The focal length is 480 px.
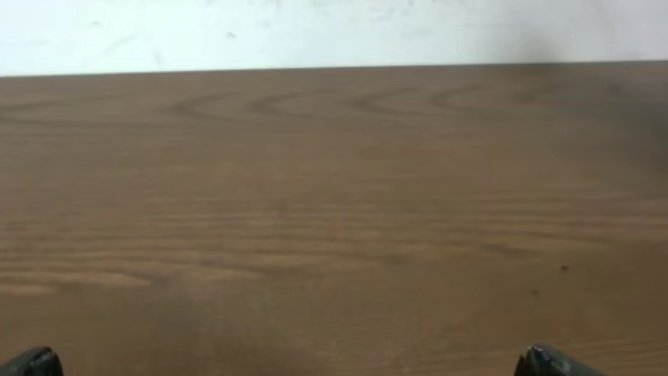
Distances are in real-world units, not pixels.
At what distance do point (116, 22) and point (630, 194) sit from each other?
0.549 metres

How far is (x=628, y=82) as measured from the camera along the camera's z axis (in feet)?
2.113

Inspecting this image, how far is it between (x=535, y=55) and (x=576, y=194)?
1.036ft

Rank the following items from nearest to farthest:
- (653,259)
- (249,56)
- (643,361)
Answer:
(643,361) → (653,259) → (249,56)

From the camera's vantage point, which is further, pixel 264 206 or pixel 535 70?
pixel 535 70

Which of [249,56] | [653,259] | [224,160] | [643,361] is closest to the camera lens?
[643,361]

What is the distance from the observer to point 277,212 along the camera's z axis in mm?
375

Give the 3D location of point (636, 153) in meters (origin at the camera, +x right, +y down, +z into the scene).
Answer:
(0.294, -0.034, 0.496)

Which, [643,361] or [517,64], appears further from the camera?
[517,64]

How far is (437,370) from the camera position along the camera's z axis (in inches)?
10.83

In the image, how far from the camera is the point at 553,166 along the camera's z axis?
1.519ft

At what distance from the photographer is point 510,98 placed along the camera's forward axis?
579 millimetres

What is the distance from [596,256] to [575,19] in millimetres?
416

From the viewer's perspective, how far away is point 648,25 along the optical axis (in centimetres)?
68.8

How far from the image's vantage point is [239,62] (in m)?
0.591

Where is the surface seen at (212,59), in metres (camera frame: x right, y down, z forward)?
(-0.150, -0.157, 0.582)

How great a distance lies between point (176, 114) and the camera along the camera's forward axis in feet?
1.605

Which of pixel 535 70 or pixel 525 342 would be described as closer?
pixel 525 342

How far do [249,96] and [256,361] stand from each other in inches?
13.36

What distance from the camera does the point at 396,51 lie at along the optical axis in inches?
24.72

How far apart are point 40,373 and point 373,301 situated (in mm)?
246

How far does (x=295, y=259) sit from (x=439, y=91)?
0.330 meters

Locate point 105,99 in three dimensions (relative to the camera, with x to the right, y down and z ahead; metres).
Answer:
(-0.249, -0.096, 0.505)
